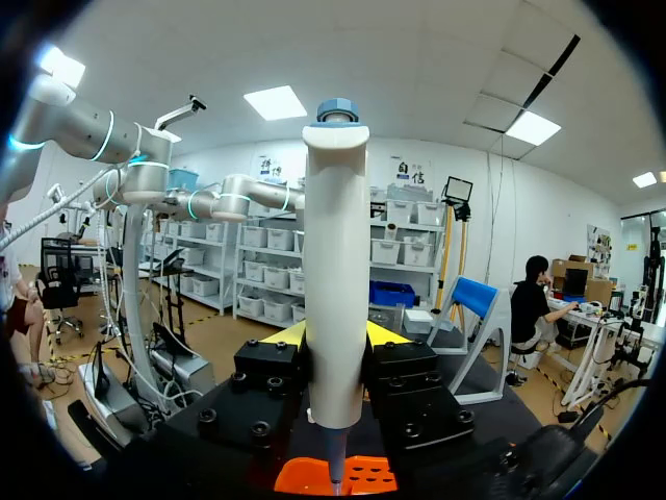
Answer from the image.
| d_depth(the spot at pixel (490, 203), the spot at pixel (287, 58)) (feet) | 3 |
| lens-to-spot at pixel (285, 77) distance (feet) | 5 |
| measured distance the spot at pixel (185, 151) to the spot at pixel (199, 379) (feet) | 14 |
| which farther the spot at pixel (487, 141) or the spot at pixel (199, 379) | spot at pixel (487, 141) |
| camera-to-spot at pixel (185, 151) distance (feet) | 11 |
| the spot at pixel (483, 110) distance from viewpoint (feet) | 5 |
